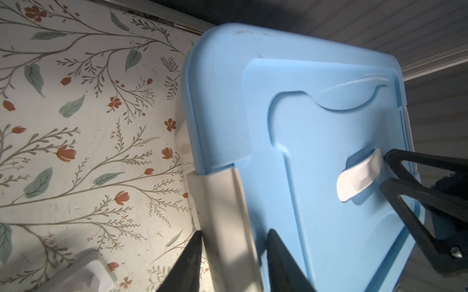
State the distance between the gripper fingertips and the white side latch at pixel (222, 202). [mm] 31 millimeters
